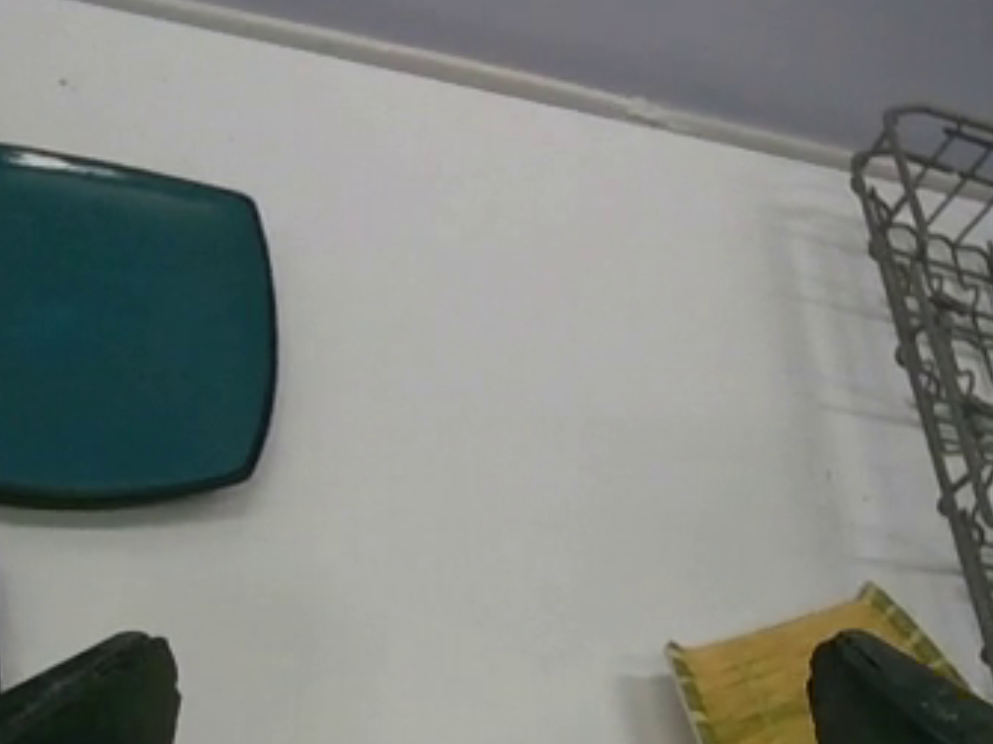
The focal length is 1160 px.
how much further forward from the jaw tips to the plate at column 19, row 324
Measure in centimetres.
27.7
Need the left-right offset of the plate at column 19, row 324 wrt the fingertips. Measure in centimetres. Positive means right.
-20.4
